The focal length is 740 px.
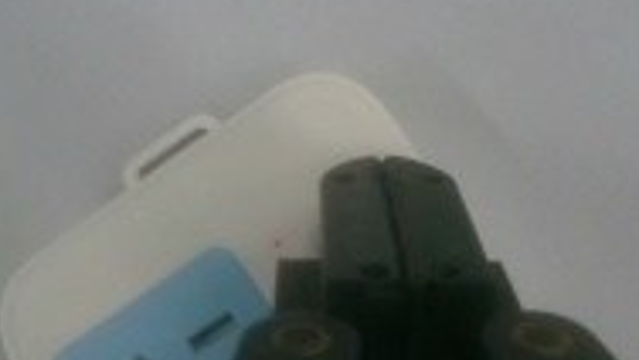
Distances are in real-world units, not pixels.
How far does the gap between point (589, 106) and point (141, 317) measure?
90 mm

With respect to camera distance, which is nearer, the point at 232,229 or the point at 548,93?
the point at 232,229

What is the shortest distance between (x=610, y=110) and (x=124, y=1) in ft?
0.316

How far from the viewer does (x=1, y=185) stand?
14.6 cm

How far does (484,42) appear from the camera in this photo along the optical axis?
0.462ft

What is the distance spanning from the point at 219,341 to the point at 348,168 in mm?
35

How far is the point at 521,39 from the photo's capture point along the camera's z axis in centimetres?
14.1

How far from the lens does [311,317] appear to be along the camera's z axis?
76 mm

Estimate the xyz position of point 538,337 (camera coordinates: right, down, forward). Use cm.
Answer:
(2.1, 1.5, 7.2)

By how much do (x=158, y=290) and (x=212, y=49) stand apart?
0.171 feet

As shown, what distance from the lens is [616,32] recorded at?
0.140 meters

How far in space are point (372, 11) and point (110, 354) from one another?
0.078 meters

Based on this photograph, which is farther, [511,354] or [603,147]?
[603,147]

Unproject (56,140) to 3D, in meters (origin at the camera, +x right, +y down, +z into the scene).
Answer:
(-0.052, -0.008, 0.146)

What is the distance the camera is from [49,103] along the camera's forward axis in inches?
5.74

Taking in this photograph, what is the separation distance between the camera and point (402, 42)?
0.142 meters

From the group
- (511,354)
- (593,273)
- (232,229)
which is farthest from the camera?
(593,273)

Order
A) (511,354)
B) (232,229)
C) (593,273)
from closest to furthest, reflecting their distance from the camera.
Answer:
1. (511,354)
2. (232,229)
3. (593,273)

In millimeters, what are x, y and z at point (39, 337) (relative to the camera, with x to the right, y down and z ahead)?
(-44, 25, 115)

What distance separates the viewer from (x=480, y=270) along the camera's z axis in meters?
0.079

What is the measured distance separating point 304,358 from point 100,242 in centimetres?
5.7

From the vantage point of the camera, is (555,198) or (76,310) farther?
(555,198)

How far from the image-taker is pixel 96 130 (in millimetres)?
145
